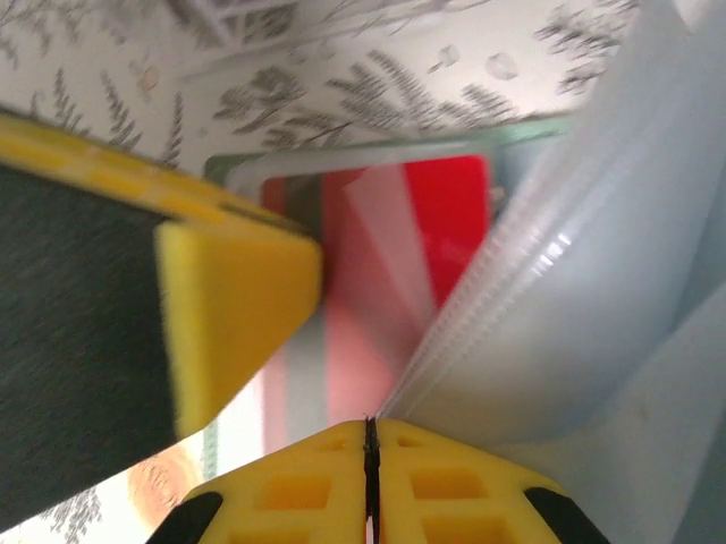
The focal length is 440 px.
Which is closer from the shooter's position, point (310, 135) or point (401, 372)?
point (401, 372)

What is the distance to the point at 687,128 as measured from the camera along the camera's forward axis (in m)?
0.082

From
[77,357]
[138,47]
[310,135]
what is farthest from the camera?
[138,47]

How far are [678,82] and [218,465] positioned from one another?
0.152m

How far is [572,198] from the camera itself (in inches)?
3.43

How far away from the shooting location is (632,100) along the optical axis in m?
0.086

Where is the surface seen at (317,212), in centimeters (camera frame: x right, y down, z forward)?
(-1.1, -1.4, 10.2)

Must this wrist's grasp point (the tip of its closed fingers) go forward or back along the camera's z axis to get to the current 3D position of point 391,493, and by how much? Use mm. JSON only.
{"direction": "back", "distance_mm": 31}

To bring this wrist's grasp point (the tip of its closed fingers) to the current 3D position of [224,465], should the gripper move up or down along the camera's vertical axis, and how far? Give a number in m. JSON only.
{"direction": "down", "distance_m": 0.024}

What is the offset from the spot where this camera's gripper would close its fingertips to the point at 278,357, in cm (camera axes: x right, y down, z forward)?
(-2.4, -1.3, 2.1)

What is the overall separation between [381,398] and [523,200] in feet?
0.171

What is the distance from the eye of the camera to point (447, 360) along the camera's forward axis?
90mm

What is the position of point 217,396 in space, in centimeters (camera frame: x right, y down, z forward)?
(-2.4, 2.0, 7.2)

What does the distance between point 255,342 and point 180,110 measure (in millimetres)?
102

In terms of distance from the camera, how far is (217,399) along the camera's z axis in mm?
72

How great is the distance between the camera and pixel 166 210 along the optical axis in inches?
2.52

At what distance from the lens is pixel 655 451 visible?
8.0cm

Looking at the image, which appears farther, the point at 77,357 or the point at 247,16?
the point at 247,16

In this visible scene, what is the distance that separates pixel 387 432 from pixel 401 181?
0.162 feet

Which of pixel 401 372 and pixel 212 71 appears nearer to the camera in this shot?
pixel 401 372

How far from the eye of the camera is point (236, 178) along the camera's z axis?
12.9 centimetres

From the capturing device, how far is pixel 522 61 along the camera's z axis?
9.7 centimetres

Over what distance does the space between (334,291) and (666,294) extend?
2.59 inches

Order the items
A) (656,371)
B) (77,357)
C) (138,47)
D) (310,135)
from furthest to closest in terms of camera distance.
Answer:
(138,47) → (310,135) → (656,371) → (77,357)

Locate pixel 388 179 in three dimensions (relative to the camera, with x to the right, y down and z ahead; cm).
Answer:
(0.5, -1.9, 9.3)

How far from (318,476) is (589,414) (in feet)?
0.174

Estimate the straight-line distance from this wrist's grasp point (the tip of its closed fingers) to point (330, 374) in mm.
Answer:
18
